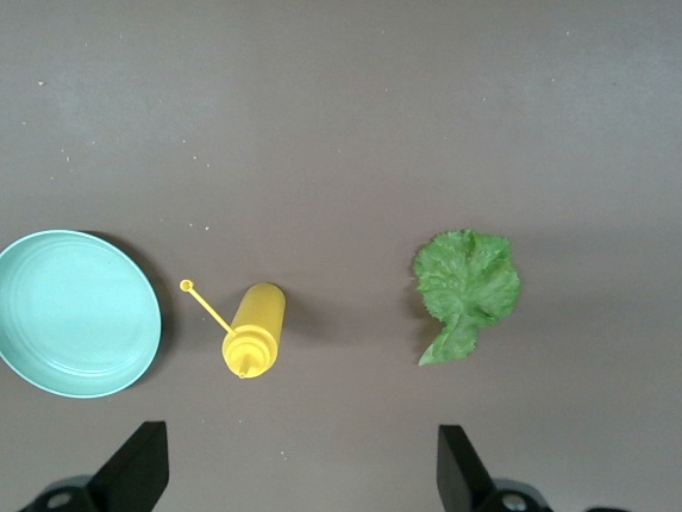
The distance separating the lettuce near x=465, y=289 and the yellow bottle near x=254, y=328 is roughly 10 in.
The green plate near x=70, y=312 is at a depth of 21 in.
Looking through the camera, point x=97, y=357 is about 21 in away.
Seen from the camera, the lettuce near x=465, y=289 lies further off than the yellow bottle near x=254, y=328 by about 5 in.
